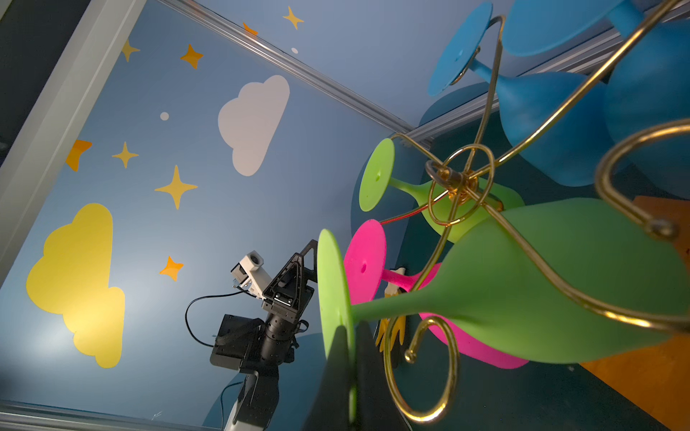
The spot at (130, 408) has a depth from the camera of 65.3 centimeters.
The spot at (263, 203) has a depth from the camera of 76.6 centimeters.
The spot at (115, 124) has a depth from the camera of 65.0 centimeters.
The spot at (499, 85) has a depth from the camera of 23.0 centimeters.
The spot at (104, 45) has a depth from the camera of 61.0 centimeters.
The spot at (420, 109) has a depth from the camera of 75.1 centimeters.
